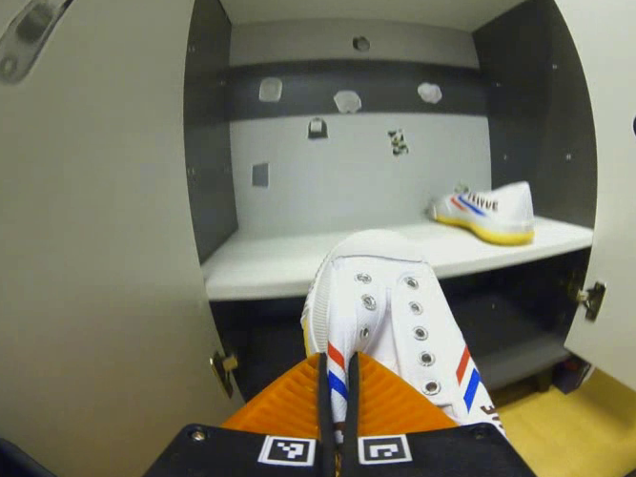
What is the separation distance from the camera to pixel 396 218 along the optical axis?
1.797 feet

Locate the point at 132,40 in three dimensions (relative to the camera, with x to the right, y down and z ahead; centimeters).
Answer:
(-11.5, -13.0, 11.8)

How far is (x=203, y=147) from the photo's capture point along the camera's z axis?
1.125 ft

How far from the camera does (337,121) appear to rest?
488 millimetres

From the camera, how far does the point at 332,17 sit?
1.368 feet

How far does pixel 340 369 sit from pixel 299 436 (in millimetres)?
47

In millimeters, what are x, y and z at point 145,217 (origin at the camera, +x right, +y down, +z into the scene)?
(-108, -13, 168)

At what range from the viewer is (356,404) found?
3.62 inches

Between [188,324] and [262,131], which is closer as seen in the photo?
[188,324]

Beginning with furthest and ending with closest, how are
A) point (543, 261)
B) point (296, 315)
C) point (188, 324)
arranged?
point (296, 315) → point (543, 261) → point (188, 324)

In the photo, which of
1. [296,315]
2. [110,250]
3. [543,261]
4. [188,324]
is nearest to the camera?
[110,250]

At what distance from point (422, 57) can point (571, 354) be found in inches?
24.27

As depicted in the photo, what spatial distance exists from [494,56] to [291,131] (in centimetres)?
42.1

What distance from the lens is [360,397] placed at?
9.8 centimetres

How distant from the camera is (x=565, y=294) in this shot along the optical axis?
0.32 m

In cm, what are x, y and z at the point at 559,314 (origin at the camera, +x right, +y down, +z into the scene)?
(34.6, 13.3, 32.8)

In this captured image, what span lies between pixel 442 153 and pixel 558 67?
28.7cm

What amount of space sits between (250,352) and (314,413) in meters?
0.35

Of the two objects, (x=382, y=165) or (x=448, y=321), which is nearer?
(x=448, y=321)

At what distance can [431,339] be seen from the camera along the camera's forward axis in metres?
0.14

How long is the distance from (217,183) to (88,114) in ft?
1.03

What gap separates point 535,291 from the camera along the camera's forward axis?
394 mm

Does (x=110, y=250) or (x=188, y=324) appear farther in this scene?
(x=188, y=324)
